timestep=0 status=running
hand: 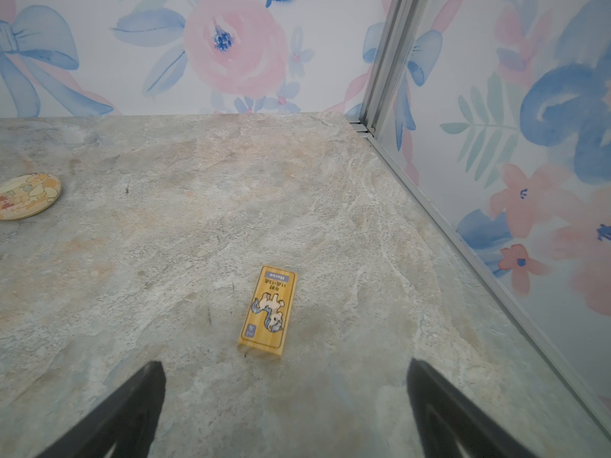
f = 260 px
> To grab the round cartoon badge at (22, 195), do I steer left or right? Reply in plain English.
That's left.
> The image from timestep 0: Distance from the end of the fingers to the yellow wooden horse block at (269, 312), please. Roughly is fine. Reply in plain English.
Roughly 8 centimeters.
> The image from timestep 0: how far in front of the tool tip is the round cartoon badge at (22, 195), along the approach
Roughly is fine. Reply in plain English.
16 centimeters more.
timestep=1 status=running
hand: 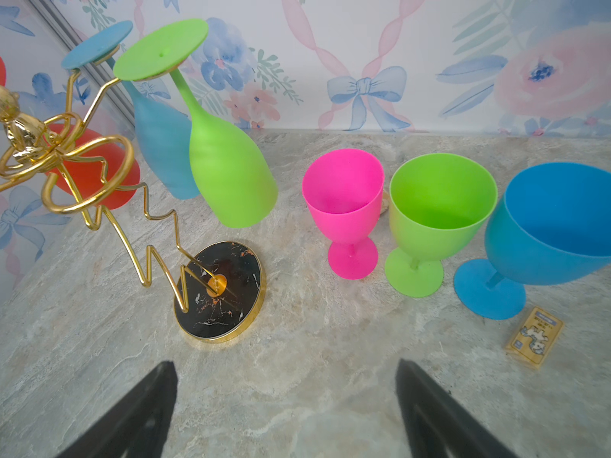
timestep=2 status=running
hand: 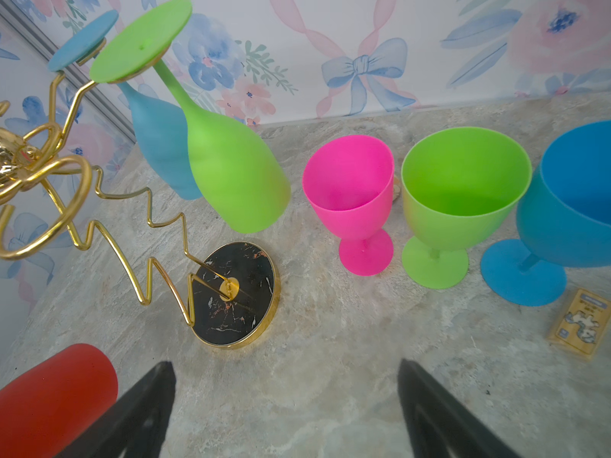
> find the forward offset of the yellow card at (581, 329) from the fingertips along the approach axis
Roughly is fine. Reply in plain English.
11 centimeters.
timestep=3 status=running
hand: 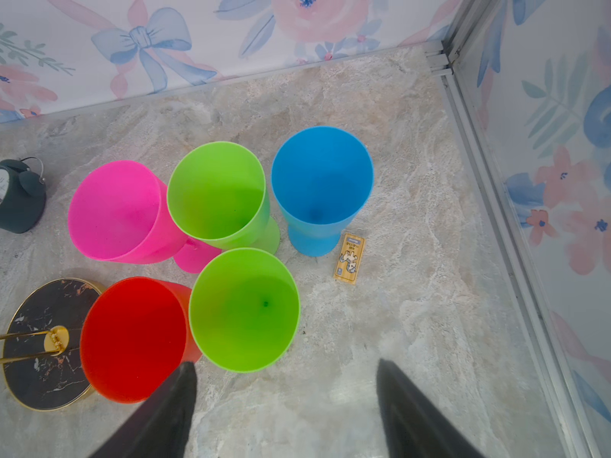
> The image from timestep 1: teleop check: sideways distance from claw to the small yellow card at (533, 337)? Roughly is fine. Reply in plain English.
27 centimeters right to line up with the small yellow card at (533, 337).
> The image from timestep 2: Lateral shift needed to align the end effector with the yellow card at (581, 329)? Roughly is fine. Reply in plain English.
28 centimeters right, more or less.
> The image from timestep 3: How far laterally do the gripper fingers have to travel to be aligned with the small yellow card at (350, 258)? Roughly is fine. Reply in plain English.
Maybe 9 centimeters right.
